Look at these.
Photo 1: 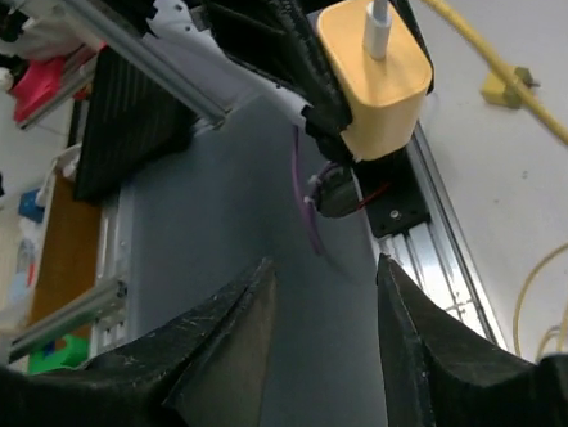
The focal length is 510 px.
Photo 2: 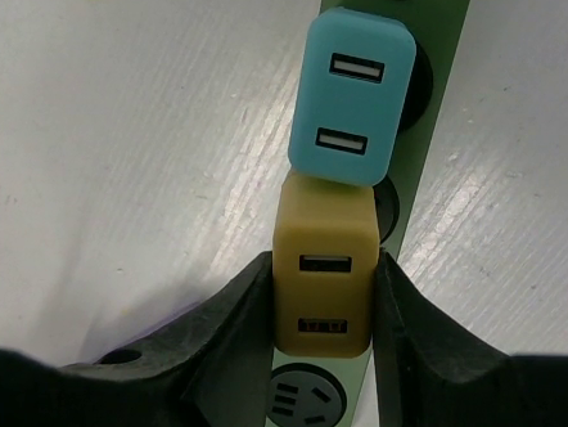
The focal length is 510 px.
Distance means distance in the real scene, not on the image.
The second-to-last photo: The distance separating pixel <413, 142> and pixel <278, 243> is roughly 22.0 cm.
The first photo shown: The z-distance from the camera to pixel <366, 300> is 55.8 cm.
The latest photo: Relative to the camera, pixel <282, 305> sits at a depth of 10.3 cm.
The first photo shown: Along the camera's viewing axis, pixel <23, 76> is 131.5 cm out.
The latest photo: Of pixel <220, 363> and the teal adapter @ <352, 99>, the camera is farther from the teal adapter @ <352, 99>.
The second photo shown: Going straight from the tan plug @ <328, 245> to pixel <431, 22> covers 8.1 cm.
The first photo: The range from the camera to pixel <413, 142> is 60.4 cm.
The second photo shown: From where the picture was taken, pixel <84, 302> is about 25.6 cm away.
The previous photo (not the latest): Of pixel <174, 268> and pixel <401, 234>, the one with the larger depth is pixel <174, 268>.
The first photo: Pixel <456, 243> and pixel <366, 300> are 11.7 cm apart.
